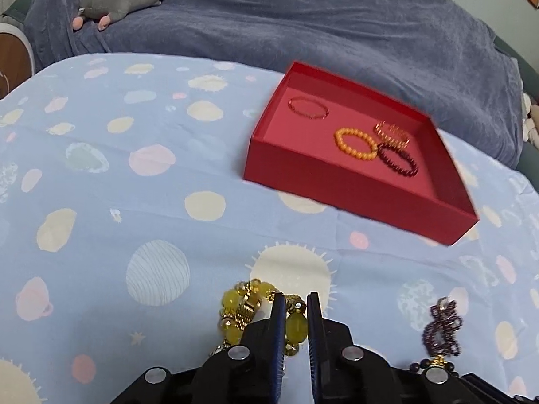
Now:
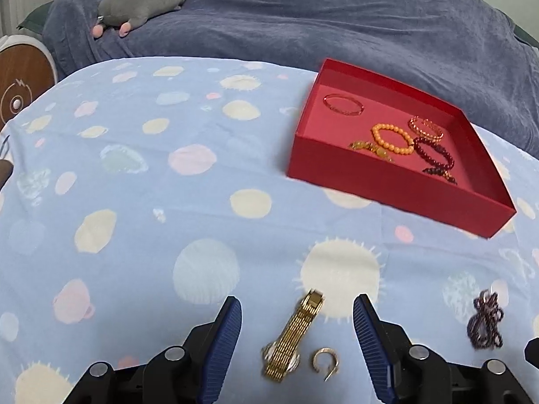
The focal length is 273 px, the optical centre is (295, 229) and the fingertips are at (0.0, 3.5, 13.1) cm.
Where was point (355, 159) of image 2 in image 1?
[313, 164]
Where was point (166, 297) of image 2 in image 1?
[119, 297]
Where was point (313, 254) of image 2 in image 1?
[263, 259]
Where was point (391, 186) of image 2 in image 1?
[349, 192]
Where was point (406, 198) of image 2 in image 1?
[365, 204]
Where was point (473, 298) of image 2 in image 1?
[430, 306]
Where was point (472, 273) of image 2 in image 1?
[430, 281]
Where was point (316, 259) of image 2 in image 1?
[265, 263]
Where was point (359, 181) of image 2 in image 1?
[316, 186]
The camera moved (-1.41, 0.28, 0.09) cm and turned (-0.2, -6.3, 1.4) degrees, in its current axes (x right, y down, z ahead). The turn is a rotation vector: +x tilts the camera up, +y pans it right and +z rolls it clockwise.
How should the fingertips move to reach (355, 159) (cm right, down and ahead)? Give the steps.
Same point in image 1: (313, 164)
Lens distortion: too large to triangulate
Estimated depth ~ 21.9 cm
Right of the camera ~ 5.0 cm
Down from the camera ~ -5.8 cm
Offset = (right, down, depth) - fingertips = (5.0, -5.8, 21.9) - (0.0, 3.5, 13.1) = (5.0, -9.3, 8.8) cm
Between the fingers? no
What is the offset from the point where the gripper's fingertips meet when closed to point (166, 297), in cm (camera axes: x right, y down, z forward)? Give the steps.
Same point in image 1: (119, 297)
Lens distortion: too large to triangulate
Estimated depth ~ 16.3 cm
Right of the camera ~ -8.5 cm
Down from the camera ~ 4.5 cm
Offset = (right, down, depth) - fingertips = (-8.5, 4.5, 16.3) - (0.0, 3.5, 13.1) = (-8.5, 1.0, 3.2) cm
Between the fingers? no
